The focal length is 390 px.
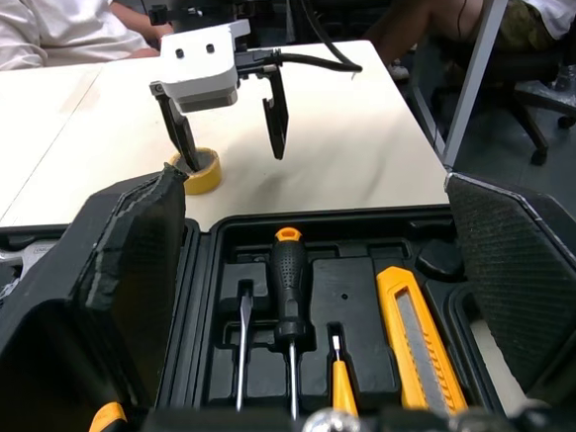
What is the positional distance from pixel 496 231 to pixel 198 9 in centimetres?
25.3

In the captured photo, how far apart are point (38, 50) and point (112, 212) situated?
95.8 cm

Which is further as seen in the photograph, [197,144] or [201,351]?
[197,144]

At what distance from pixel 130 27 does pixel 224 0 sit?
3.356ft

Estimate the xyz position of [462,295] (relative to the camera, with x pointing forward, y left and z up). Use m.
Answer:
(0.230, -0.105, -0.048)

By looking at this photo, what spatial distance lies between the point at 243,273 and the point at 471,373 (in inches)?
5.68

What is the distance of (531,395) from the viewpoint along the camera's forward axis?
6.8 centimetres

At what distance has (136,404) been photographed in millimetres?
66

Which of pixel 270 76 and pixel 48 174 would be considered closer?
pixel 270 76

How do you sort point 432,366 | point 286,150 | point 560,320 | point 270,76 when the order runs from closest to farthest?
point 560,320 → point 432,366 → point 270,76 → point 286,150

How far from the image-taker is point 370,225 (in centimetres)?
27.9

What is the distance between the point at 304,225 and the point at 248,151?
171mm

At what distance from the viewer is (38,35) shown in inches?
31.97

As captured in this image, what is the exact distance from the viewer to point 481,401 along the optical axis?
0.605 ft

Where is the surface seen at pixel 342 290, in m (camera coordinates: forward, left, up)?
(0.244, -0.035, -0.047)

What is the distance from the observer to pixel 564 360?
0.199ft

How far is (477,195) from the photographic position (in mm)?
84

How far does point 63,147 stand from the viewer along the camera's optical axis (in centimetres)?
46.7

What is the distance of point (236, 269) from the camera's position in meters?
0.259

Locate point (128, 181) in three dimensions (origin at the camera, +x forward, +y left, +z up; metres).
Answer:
(0.080, 0.033, 0.007)

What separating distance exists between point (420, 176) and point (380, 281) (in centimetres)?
15.3

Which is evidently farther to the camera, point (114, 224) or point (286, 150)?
point (286, 150)

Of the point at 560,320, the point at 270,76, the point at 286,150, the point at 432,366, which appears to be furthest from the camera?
the point at 286,150
